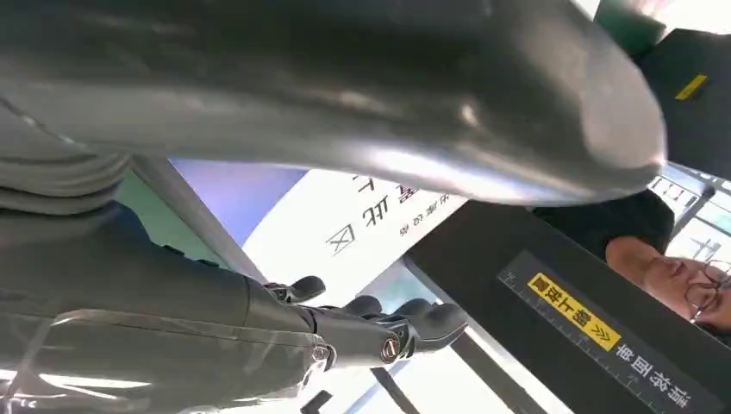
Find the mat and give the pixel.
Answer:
[345,225]

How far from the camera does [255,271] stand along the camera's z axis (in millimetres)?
284
